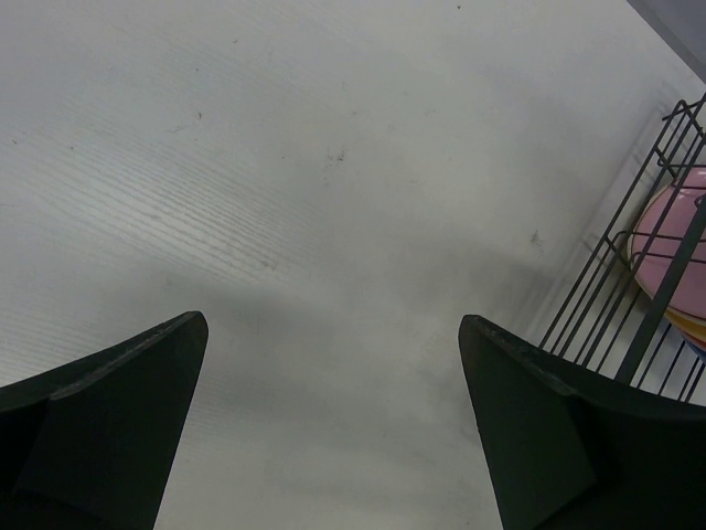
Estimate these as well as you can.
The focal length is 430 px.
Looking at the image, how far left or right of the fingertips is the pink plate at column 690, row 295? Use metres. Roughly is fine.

0.29 metres to the right

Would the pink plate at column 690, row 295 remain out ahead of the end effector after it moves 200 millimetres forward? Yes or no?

no

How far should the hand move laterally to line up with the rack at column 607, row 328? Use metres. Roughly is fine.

0.25 metres to the right

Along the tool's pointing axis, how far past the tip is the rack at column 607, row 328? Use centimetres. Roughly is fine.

14 centimetres

